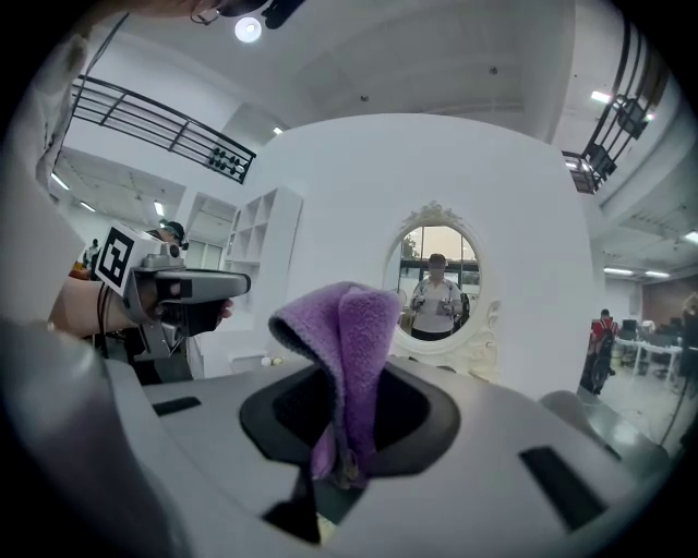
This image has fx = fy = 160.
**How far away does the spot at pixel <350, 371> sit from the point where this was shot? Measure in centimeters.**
About 8.5 centimeters

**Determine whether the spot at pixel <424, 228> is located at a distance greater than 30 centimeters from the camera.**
Yes

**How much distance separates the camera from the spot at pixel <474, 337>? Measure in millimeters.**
About 545 millimeters

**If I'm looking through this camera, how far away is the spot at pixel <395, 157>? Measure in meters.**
About 0.900 meters

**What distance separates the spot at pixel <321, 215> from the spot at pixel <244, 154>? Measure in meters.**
About 3.177 meters

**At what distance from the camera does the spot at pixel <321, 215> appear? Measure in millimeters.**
About 1179 millimeters

